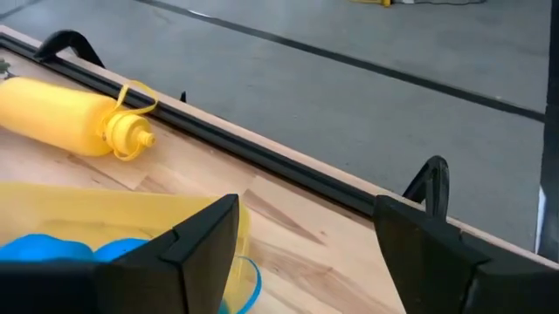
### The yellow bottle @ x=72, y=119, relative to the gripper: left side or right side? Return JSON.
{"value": "left"}

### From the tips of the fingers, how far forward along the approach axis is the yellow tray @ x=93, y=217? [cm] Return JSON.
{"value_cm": 16.9}

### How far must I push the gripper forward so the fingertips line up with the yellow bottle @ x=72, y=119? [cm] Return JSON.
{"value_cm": 21.5}

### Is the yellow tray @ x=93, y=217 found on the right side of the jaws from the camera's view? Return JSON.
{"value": false}

